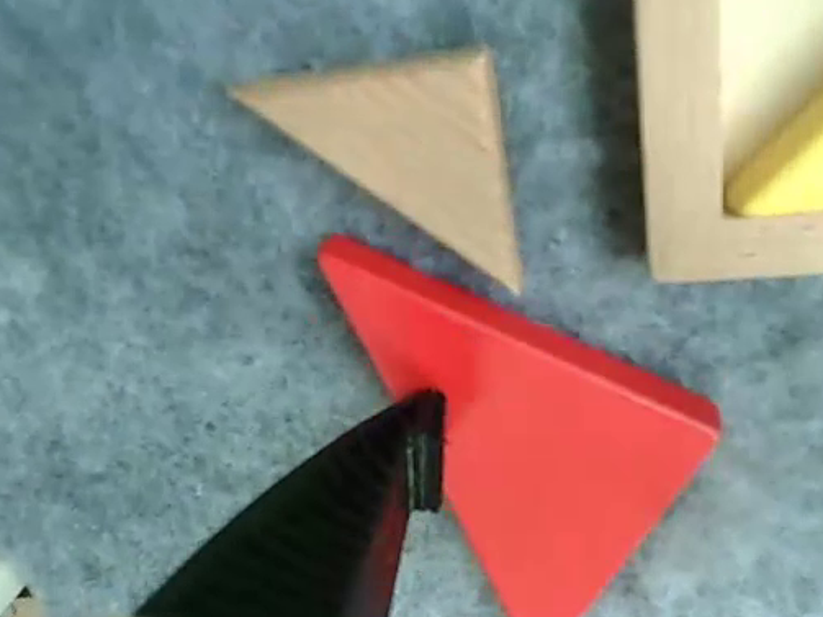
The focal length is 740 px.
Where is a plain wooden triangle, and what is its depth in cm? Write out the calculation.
Location: (400, 133)
Edge pixels: (372, 193), (473, 47)
Apparent span = √((473 - 372)² + (193 - 47)²) = 178 px
Real span ≈ 2.4 cm
Depth = focal length × real span / apparent span = 740 × 2.4 / 178 = 10.0 cm
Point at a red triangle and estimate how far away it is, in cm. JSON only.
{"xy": [558, 454], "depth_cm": 11.9}
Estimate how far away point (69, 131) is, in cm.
11.2
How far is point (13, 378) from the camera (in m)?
0.14
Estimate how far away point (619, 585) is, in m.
0.14
